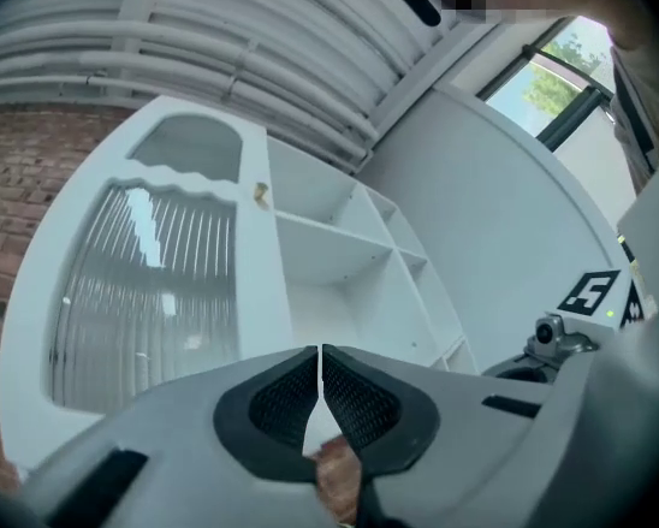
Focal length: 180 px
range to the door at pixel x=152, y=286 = 0.124 m
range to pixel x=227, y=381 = 0.064 m
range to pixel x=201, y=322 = 0.140 m
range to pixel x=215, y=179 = 0.223 m
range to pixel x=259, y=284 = 0.192 m
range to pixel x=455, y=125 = 0.856 m
